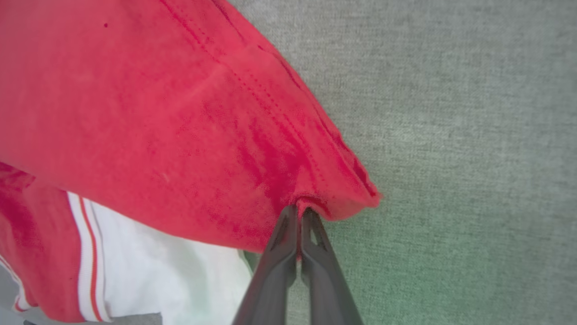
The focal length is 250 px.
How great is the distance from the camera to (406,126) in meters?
0.098

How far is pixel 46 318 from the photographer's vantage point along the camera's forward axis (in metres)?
0.163

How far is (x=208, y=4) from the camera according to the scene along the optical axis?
0.370ft

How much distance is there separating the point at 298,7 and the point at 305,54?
0.069 ft

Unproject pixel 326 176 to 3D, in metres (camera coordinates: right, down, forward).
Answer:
(0.015, 0.006, 0.100)

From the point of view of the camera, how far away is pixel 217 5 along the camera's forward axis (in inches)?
4.46

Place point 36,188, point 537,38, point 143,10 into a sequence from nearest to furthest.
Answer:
1. point 537,38
2. point 143,10
3. point 36,188

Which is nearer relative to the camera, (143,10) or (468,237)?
(468,237)

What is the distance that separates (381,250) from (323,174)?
0.039m

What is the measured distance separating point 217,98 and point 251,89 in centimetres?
1.6

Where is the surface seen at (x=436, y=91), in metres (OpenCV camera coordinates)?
(0.058, -0.028, 0.095)

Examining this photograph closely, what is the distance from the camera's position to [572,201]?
0.274 ft

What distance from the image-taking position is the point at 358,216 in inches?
4.04

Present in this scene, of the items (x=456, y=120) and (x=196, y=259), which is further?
(x=196, y=259)

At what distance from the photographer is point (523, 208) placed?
0.288ft

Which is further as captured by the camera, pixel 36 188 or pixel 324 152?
pixel 36 188

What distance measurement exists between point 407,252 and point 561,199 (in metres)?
0.059

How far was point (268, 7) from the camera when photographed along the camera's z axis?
0.365 ft

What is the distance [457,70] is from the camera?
0.094 meters

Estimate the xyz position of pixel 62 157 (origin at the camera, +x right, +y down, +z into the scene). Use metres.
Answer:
(-0.114, -0.002, 0.125)

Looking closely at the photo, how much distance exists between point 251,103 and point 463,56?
0.282 feet

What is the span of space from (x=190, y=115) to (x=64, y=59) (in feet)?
0.253

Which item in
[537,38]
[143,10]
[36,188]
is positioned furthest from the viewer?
[36,188]
